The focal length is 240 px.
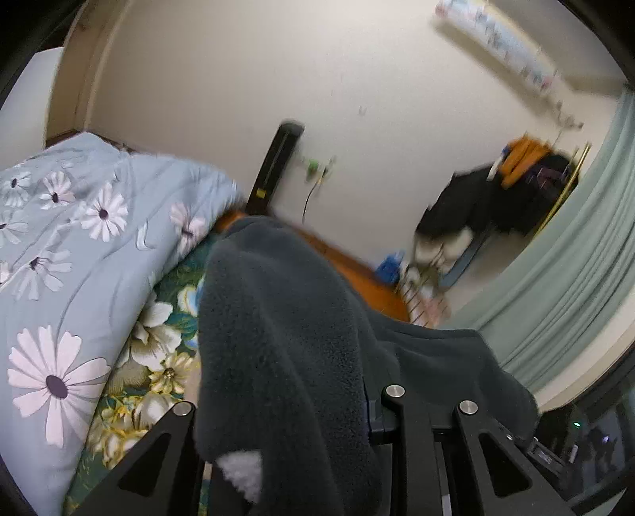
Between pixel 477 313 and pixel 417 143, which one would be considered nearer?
pixel 477 313

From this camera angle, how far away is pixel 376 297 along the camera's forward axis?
146.1cm

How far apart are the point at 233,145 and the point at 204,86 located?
48.0 centimetres

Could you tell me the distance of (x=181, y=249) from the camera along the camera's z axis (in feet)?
1.551

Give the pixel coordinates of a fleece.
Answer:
(286, 337)

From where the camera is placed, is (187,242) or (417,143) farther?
(417,143)

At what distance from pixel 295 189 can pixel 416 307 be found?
1022mm

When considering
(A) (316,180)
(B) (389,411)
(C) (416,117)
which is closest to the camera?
(B) (389,411)

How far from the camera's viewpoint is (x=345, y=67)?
971 mm

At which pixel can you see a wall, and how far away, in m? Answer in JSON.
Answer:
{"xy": [222, 79], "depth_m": 1.036}

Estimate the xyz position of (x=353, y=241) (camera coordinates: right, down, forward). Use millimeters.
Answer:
(231, -225, 1617)

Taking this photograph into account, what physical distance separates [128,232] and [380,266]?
149.3cm

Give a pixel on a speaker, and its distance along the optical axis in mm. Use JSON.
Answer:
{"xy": [274, 167], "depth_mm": 1217}

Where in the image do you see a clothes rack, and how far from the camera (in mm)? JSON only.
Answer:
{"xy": [512, 187], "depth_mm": 973}

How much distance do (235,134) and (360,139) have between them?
0.744m

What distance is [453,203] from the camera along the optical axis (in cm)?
123.4

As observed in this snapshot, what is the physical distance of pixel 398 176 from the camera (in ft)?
4.321

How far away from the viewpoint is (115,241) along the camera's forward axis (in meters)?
0.356

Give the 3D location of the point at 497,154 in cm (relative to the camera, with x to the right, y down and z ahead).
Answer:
(111.8, -75.9, 109.6)

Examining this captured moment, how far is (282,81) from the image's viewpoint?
1048 millimetres

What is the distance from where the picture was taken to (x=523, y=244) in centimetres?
108.1

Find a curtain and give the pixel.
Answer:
(576,254)

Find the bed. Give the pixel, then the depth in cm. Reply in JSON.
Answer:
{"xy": [167, 330], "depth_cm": 38.5}
